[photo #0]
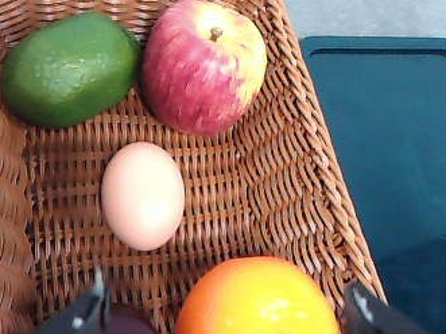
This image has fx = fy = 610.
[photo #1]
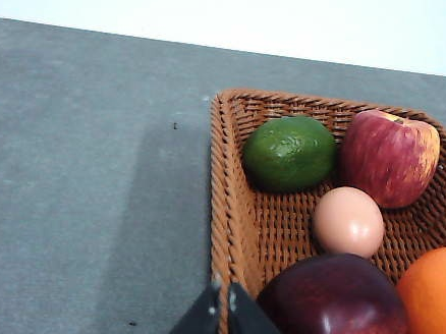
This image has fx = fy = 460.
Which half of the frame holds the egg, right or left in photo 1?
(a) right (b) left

(a)

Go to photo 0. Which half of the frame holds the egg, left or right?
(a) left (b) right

(a)

